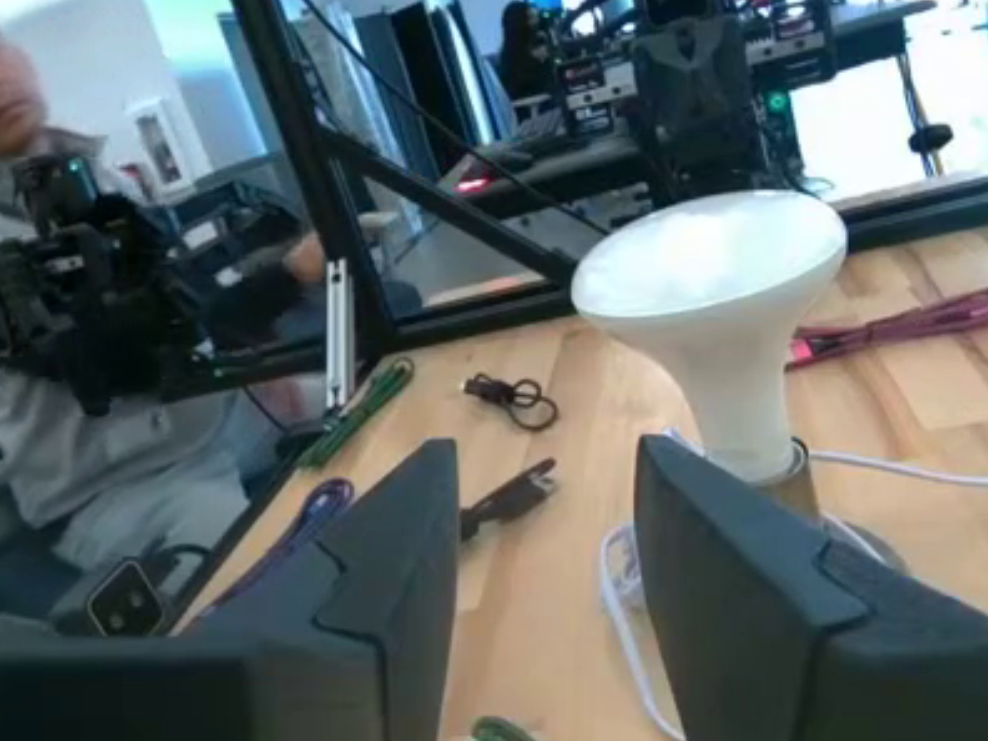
claw tip to the white lamp distance:
0.159 m
